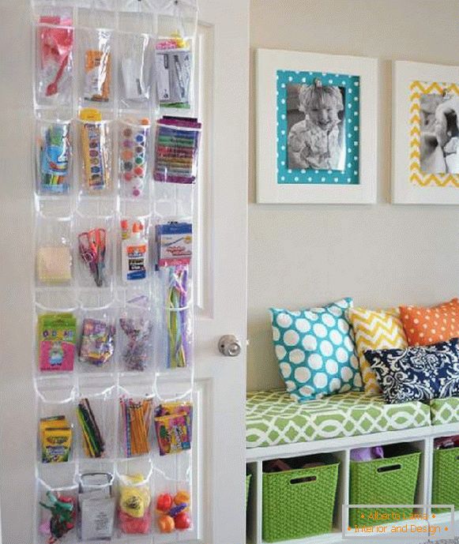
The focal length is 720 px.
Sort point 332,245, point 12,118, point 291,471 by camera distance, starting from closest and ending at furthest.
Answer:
point 12,118 < point 291,471 < point 332,245

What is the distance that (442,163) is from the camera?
328 centimetres

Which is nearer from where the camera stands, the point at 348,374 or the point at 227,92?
the point at 227,92

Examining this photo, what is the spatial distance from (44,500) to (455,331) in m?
1.91

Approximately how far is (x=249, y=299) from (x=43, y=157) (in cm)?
128

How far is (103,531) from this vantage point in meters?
2.09

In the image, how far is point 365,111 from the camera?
312 centimetres

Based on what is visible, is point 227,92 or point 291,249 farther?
point 291,249

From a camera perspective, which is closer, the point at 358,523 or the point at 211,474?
the point at 211,474

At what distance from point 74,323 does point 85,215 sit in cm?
31

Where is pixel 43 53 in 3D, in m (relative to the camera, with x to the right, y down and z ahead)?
(-0.51, -0.60, 1.96)

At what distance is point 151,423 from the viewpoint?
2.12 metres

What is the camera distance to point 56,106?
200cm

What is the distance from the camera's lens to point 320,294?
3131 mm

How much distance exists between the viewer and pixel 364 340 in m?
3.02

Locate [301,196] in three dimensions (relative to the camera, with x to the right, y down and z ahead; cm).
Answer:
(30, -32, 303)

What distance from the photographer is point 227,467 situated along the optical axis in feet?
7.48

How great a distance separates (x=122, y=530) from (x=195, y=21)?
59.7 inches

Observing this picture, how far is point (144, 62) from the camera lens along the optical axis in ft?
6.73

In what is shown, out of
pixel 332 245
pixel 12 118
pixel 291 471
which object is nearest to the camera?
pixel 12 118

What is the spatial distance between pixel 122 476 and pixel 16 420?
0.35 metres

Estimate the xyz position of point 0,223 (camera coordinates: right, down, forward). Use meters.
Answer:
(-0.63, -0.13, 1.98)

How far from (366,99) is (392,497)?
166 centimetres
